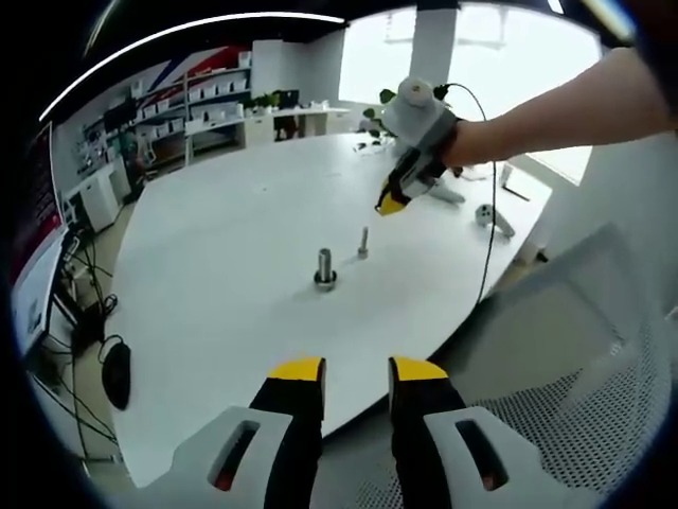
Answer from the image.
**Question:** depth of the spot at pixel (248, 274)
**Answer:** Approx. 36.3 centimeters.

**Question:** depth of the spot at pixel (406, 338)
**Answer:** Approx. 29.7 centimeters.

**Question:** depth of the spot at pixel (360, 90)
**Answer:** Approx. 338.4 centimeters.

**Question:** depth of the spot at pixel (222, 116)
**Answer:** Approx. 235.4 centimeters.

